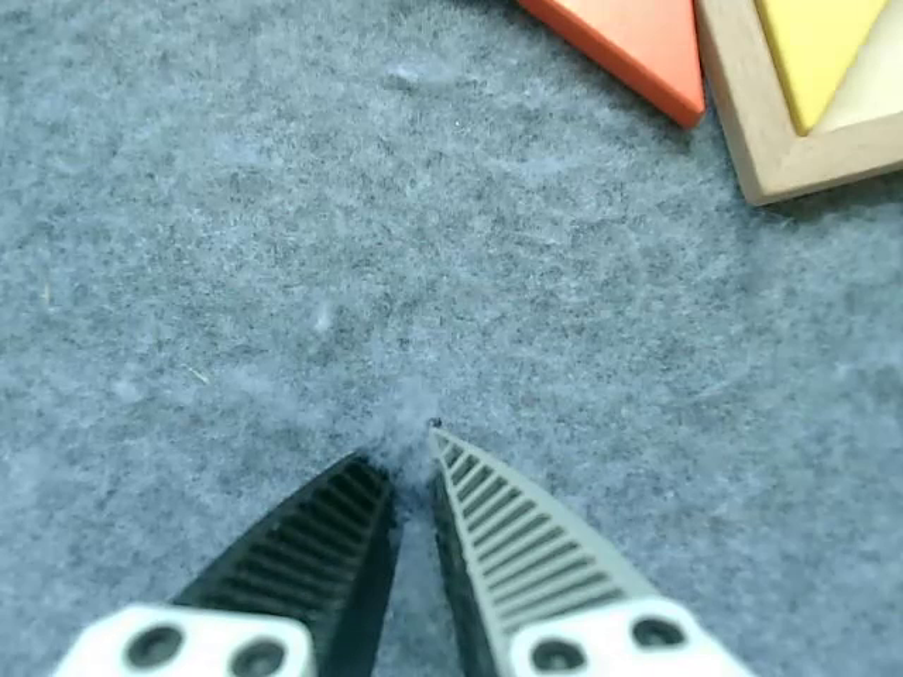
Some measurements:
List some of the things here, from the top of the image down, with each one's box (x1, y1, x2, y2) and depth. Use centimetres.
orange triangle block: [519, 0, 705, 128], 12.7 cm
yellow triangle block: [756, 0, 887, 134], 12.3 cm
wooden puzzle tray: [697, 0, 903, 205], 12.3 cm

